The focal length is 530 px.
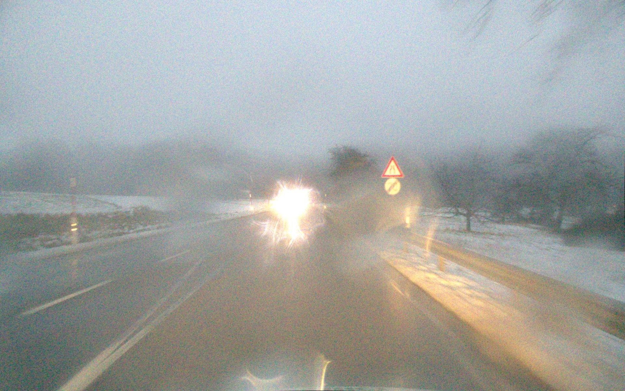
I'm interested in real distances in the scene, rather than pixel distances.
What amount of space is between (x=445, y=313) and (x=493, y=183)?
40074 mm

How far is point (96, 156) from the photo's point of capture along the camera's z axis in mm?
18406

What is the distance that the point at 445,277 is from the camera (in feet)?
30.9

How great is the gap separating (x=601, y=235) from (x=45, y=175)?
86.8 feet

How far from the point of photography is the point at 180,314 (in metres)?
6.83

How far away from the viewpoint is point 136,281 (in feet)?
31.4

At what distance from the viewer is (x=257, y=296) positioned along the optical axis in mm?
8024

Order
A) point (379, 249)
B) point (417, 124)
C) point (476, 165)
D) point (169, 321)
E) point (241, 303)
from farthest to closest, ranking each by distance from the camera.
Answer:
point (476, 165) → point (417, 124) → point (379, 249) → point (241, 303) → point (169, 321)

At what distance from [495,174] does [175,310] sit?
134ft

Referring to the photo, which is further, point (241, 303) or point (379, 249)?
point (379, 249)

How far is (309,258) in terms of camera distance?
42.1 ft

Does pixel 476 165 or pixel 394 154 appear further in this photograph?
pixel 476 165

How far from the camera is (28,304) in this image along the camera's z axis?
7.41 metres

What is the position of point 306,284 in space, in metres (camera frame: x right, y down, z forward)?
(-0.19, 1.54, 9.23)

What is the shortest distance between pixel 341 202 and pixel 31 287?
38.4 feet

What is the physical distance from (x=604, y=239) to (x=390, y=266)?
21309mm

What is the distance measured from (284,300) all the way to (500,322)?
3.10 metres

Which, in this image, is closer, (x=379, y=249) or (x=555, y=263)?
(x=555, y=263)

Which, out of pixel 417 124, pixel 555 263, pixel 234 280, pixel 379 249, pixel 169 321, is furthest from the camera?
pixel 417 124

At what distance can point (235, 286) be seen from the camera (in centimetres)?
889

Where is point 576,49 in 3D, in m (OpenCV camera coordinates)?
(2.93, -1.54, 5.94)

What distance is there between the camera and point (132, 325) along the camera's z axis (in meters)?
6.45

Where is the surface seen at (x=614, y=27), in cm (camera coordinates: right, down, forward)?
(345, -182, 611)
